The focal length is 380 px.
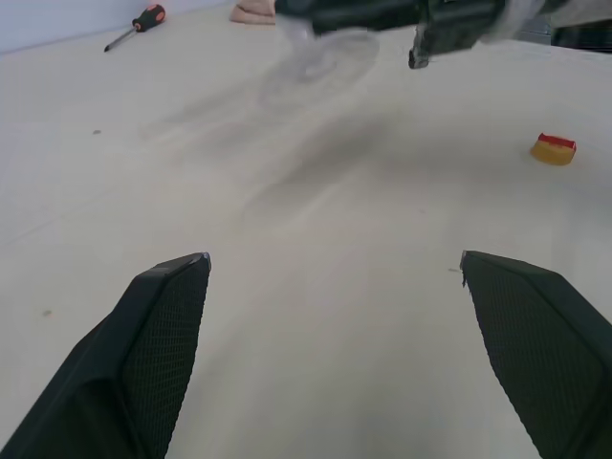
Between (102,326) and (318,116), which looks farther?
(318,116)

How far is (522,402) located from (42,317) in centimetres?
21.4

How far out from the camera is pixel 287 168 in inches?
12.01

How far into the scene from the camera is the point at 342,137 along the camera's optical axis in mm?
345

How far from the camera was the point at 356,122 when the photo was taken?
365mm

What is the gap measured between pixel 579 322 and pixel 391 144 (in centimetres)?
28.7

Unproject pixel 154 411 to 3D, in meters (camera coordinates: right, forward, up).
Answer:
(-0.027, 0.067, -0.032)

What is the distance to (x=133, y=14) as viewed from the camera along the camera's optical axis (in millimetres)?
608

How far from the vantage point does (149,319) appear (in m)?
0.066

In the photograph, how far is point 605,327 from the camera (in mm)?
62

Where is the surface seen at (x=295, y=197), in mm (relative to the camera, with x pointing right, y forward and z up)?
(-7, 277, 24)

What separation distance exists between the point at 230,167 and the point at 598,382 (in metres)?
0.278

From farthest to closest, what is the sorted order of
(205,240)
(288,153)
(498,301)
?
1. (288,153)
2. (205,240)
3. (498,301)

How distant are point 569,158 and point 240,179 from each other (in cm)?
26.5

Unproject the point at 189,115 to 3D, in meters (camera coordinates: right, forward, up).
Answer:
(-0.114, 0.371, 0.114)

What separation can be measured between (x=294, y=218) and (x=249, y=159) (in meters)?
0.085

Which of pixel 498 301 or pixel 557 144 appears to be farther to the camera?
pixel 557 144

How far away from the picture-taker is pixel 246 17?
25.67 inches

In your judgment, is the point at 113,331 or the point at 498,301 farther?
the point at 498,301

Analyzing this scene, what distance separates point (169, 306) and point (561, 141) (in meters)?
0.344

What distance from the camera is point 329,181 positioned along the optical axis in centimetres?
29.3

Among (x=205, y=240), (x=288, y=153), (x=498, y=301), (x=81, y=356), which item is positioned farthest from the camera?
(x=288, y=153)

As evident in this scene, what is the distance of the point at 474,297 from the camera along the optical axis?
98 mm
